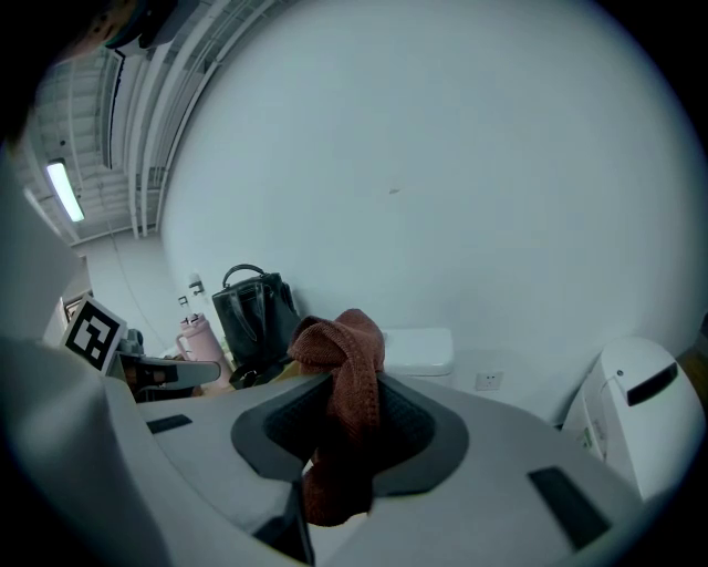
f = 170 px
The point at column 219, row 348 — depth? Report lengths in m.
Its depth is about 0.454 meters.
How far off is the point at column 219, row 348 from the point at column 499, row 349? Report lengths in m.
Straight line: 0.869 meters.
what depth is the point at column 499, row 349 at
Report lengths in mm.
Looks like 369 millimeters.
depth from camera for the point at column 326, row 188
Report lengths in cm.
Roughly 46.5 centimeters from the viewpoint.
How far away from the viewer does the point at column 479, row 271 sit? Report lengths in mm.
Approximately 350 millimeters.
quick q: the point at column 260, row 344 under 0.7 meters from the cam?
Yes.
